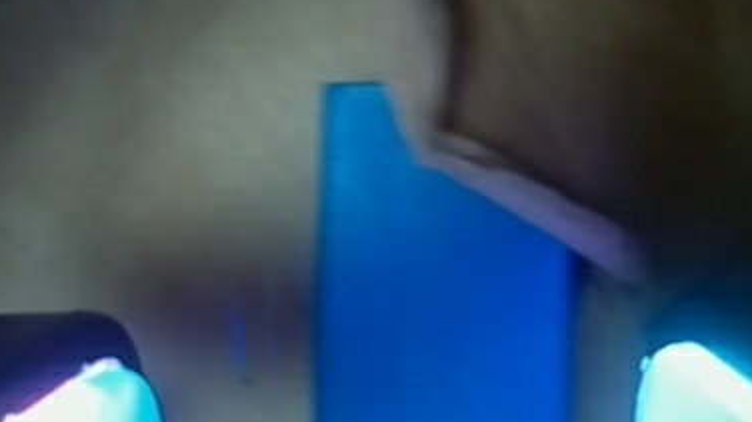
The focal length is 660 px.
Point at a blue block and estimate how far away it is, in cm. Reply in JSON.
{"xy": [443, 295], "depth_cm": 7.4}
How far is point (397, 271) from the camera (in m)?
0.074
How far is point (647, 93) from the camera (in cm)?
7.9
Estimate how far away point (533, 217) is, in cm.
6.6
